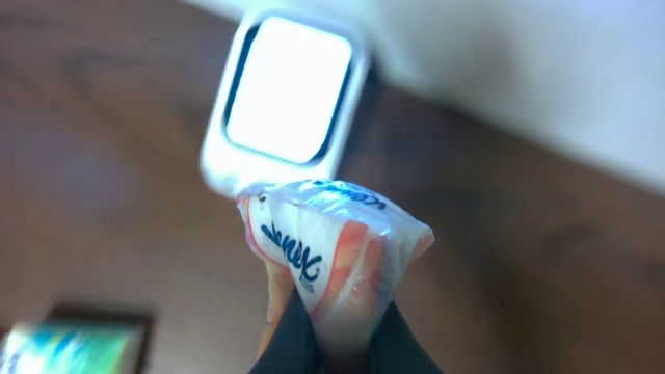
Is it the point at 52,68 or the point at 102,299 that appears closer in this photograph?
the point at 102,299

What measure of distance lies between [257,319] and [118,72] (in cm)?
24.4

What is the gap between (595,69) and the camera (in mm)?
223

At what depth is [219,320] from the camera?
256mm

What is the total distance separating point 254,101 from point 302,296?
0.574ft

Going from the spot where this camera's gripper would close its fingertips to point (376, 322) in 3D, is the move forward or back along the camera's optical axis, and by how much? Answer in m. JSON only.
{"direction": "back", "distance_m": 0.030}

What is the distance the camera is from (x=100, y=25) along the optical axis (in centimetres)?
30.5

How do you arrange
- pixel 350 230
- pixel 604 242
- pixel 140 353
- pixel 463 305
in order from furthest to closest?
pixel 604 242, pixel 463 305, pixel 140 353, pixel 350 230

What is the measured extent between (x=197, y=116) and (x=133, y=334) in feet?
0.58

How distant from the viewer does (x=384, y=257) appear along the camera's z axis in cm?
6.7

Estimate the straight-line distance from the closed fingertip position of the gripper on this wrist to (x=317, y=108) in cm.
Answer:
15.6

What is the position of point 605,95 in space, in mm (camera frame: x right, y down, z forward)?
(199, -65, 241)

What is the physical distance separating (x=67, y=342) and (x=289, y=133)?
199 mm

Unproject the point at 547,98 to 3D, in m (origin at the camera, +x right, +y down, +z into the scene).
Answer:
(0.175, -0.070, 0.269)

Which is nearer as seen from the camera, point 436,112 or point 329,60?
point 329,60

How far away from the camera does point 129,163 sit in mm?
277

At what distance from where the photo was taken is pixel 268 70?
22.1 centimetres

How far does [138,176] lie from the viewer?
27.5cm

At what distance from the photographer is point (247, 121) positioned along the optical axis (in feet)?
0.73

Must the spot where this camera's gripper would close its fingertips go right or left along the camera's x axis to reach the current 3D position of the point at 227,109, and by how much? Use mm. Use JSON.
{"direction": "left", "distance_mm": 67}

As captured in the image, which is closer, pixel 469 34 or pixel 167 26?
pixel 469 34

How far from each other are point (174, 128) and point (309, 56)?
141 millimetres

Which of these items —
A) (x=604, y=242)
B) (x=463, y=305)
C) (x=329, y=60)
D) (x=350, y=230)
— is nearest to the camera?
(x=350, y=230)

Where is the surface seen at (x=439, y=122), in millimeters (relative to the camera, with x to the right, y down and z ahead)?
(104, -60, 321)

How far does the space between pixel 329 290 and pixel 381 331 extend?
0.042 ft

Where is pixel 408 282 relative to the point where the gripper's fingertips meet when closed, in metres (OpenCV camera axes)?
(0.066, 0.046, 0.186)

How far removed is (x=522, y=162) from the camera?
0.32 meters
